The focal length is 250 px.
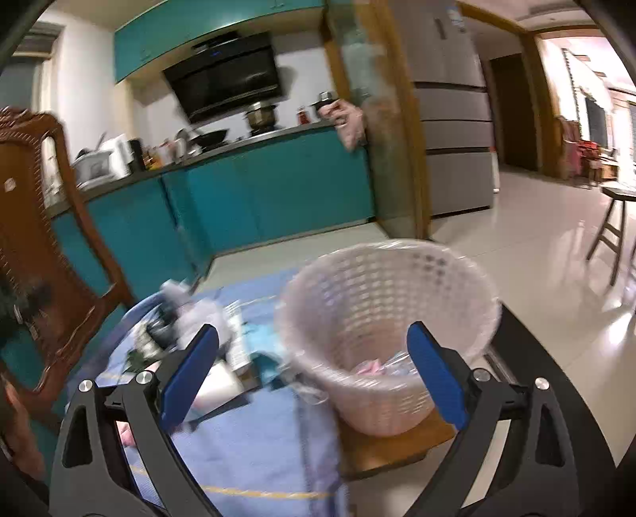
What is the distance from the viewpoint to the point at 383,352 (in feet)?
1.455

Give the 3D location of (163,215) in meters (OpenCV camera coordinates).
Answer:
(-0.865, -0.247, 1.197)

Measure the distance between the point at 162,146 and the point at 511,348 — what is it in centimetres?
257.0

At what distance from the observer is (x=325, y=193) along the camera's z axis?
167.8 centimetres

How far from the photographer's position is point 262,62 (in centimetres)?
142.0

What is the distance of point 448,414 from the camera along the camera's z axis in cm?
6.5

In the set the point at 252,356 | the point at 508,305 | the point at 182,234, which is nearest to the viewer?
the point at 252,356

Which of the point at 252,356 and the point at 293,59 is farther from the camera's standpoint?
the point at 293,59

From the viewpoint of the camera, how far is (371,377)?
187mm

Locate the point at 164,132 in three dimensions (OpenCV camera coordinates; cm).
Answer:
(-140.1, -117.4, 173.9)

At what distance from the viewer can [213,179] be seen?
1.561 meters

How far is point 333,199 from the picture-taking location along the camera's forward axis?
1702mm

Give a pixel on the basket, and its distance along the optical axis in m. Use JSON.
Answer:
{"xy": [382, 314], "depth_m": 0.447}

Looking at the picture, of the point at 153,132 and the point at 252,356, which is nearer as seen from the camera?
the point at 252,356

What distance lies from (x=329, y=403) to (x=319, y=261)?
216mm

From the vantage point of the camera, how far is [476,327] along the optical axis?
0.211 m

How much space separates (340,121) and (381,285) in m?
1.363

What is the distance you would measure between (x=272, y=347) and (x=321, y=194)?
5.037 ft
